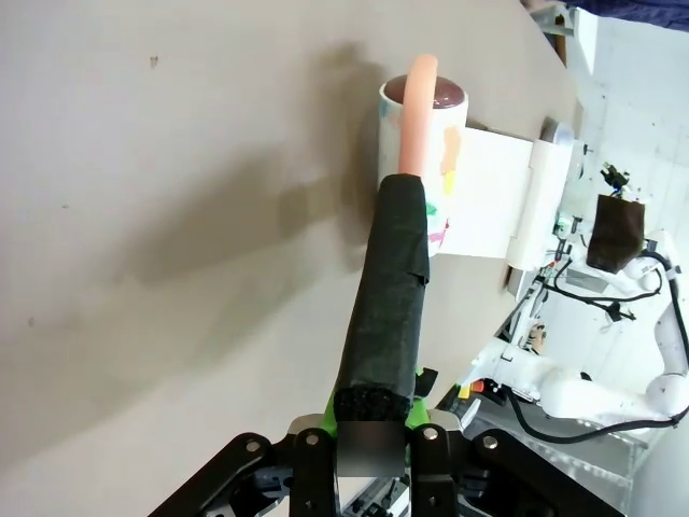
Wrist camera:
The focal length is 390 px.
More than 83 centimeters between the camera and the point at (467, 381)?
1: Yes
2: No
1

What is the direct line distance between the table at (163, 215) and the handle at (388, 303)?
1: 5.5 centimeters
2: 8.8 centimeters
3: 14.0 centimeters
2

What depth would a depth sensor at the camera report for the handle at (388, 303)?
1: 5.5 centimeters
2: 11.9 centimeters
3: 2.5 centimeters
2

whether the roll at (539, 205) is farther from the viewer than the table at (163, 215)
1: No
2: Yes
2

